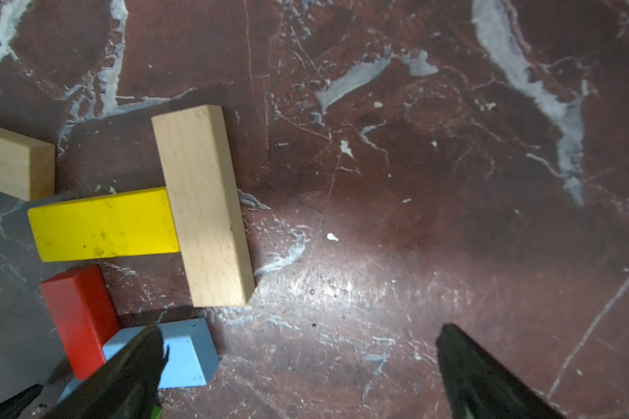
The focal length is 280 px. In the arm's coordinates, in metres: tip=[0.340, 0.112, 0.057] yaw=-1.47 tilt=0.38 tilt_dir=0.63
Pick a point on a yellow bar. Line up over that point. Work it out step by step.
Yellow bar: at (124, 223)
Where the gripper would land: (319, 274)
Gap right in the image ≈ -0.098 m
Gap up in the image ≈ 0.023 m
Image right, in the arm's axes = (cos(yaw), sin(yaw)) = (cos(-1.47), sin(-1.47)) = (0.101, -0.995)
Image up, in the arm's axes = (-sin(yaw), cos(yaw)) = (0.995, 0.101)
Move = gap right × image right + gap up × image up = -0.098 × (0.101, -0.995) + 0.023 × (0.995, 0.101) = (0.013, 0.100) m
New position = tip + move = (0.340, 0.112) + (0.013, 0.100) = (0.353, 0.212) m
Length of the move = √(0.013² + 0.100²) = 0.101 m
Lined up to begin with (within 0.02 m)? 0.101 ≥ 0.02, so no
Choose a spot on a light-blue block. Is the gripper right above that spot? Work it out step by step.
Light-blue block: at (193, 360)
Where the gripper would land: (319, 274)
Gap right in the image ≈ -0.065 m
Gap up in the image ≈ -0.046 m
Image right, in the arm's axes = (cos(yaw), sin(yaw)) = (cos(-1.47), sin(-1.47)) = (0.101, -0.995)
Image up, in the arm's axes = (-sin(yaw), cos(yaw)) = (0.995, 0.101)
Move = gap right × image right + gap up × image up = -0.065 × (0.101, -0.995) + (-0.046) × (0.995, 0.101) = (-0.052, 0.060) m
New position = tip + move = (0.340, 0.112) + (-0.052, 0.060) = (0.288, 0.172) m
Length of the move = √((-0.052)² + 0.060²) = 0.079 m
Lined up (within 0.02 m)? 0.079 ≥ 0.02, so no
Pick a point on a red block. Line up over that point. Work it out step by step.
Red block: at (75, 291)
Where the gripper would land: (319, 274)
Gap right in the image ≈ -0.136 m
Gap up in the image ≈ -0.016 m
Image right, in the arm's axes = (cos(yaw), sin(yaw)) = (cos(-1.47), sin(-1.47)) = (0.101, -0.995)
Image up, in the arm's axes = (-sin(yaw), cos(yaw)) = (0.995, 0.101)
Move = gap right × image right + gap up × image up = -0.136 × (0.101, -0.995) + (-0.016) × (0.995, 0.101) = (-0.030, 0.134) m
New position = tip + move = (0.340, 0.112) + (-0.030, 0.134) = (0.310, 0.246) m
Length of the move = √((-0.030)² + 0.134²) = 0.137 m
Lined up to begin with (within 0.02 m)? 0.137 ≥ 0.02, so no
